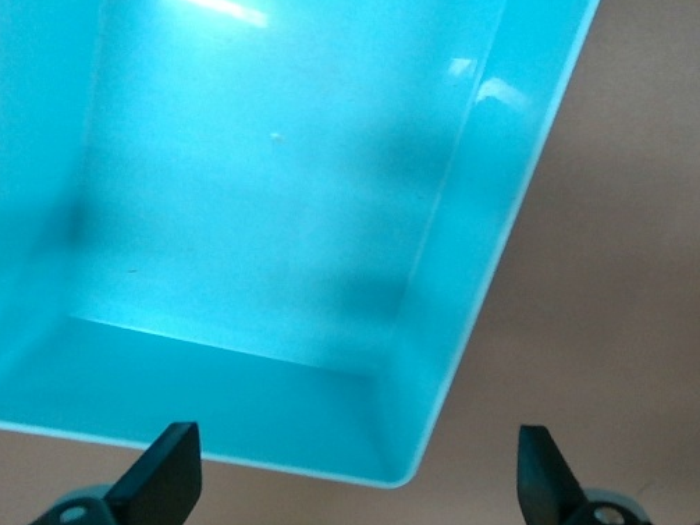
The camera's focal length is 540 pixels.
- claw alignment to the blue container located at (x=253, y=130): 0.07 meters to the left, then 0.12 meters up
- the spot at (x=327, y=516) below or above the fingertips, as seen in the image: below
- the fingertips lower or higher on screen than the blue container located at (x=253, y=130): lower
